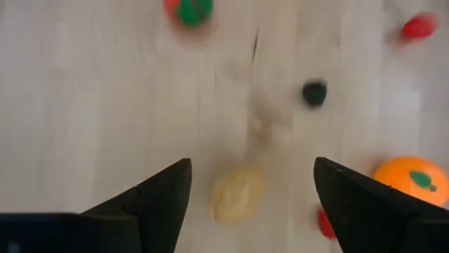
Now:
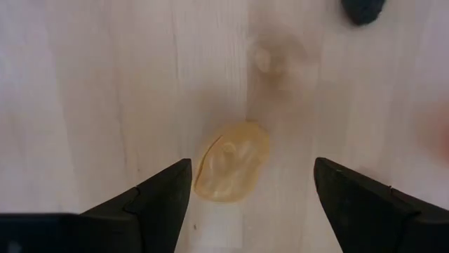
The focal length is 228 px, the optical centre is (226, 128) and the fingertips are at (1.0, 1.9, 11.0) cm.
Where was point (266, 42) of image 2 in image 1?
[260, 113]
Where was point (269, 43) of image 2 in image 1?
[261, 114]
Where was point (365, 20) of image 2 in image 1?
[317, 102]
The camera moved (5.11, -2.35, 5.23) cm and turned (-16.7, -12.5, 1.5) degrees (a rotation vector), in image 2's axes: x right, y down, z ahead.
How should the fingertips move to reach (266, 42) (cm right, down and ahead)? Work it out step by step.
Same point in image 1: (260, 113)
Lens distortion: small
Without the rotation = (260, 113) rotated by (16.7, 12.5, -1.5) degrees = (317, 38)
Disparity in x = 317 - 266 = 51 px
Pixels from centre = 317 - 226 = 91 px
Depth = (focal length · move right - pixels from centre · move ahead) / disparity = (228 · 5.11 - 91 · 5.23) / 51 = (1165.08 - 475.93) / 51 = 689.15 / 51 = 13.5 cm
Right of the camera = (x - centre x) · depth / focal length = (266 - 226) · 13.5 / 228 = 2.4 cm
Down from the camera = (y - centre y) · depth / focal length = (42 - 128) · 13.5 / 228 = -5.1 cm
Offset = (right, down, depth) - fingertips = (2.4, -5.1, 13.5) - (1.0, 1.9, 11.0) = (1.4, -7.0, 2.5) cm
Is that point where the fingertips would close? no
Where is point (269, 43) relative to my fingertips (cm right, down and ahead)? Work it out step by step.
Same point in image 1: (261, 114)
Lens distortion: small
Without the rotation = (261, 114) rotated by (16.7, 12.5, -1.5) degrees = (318, 39)
Disparity in x = 318 - 269 = 49 px
Pixels from centre = 318 - 226 = 92 px
Depth = (focal length · move right - pixels from centre · move ahead) / disparity = (228 · 5.11 - 92 · 5.23) / 49 = (1165.08 - 481.16) / 49 = 683.92 / 49 = 14.0 cm
Right of the camera = (x - centre x) · depth / focal length = (269 - 226) · 14.0 / 228 = 2.6 cm
Down from the camera = (y - centre y) · depth / focal length = (43 - 128) · 14.0 / 228 = -5.2 cm
Offset = (right, down, depth) - fingertips = (2.6, -5.2, 14.0) - (1.0, 1.9, 11.0) = (1.6, -7.1, 3.0) cm
Is that point where the fingertips would close? no
